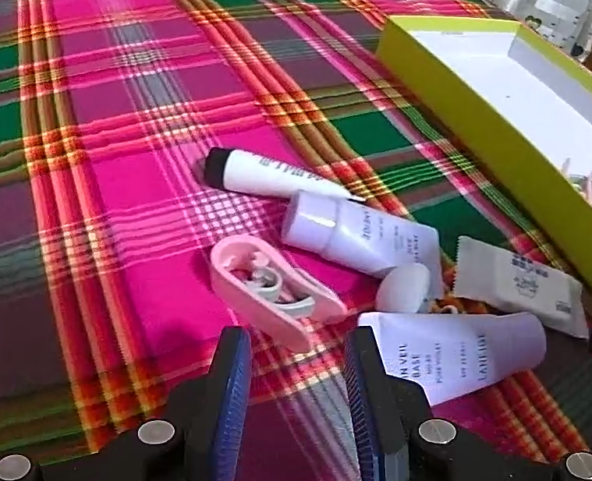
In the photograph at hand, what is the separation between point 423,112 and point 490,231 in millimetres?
100

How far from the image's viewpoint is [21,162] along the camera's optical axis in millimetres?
204

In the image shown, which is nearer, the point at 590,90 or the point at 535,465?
the point at 535,465

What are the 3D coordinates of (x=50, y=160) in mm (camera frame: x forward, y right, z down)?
(208, -118, -37)

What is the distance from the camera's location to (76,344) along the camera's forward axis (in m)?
0.154

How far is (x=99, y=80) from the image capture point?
10.08 inches

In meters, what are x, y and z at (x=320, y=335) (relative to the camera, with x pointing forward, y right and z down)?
(0.172, 0.009, 0.035)

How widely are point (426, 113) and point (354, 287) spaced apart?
0.488 feet

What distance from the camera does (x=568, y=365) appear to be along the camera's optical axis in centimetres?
17.7

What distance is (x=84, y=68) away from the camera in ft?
0.865

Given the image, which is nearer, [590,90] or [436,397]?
[436,397]

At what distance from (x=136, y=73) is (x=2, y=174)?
10.6 centimetres

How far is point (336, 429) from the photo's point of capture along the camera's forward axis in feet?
0.492

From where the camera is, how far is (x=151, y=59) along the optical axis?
279 millimetres

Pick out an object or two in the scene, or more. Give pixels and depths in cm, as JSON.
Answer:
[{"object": "lime-walled white box", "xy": [494, 131], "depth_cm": 24.0}, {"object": "white round clip", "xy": [405, 287], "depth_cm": 16.5}, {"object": "white sachet", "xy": [521, 284], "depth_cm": 19.3}, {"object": "black-capped white tube", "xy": [264, 171], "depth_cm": 20.1}, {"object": "pink clip", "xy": [271, 288], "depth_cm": 16.6}]

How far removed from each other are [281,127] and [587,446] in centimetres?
21.1

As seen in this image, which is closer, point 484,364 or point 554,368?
point 484,364

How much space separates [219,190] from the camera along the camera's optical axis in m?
0.213
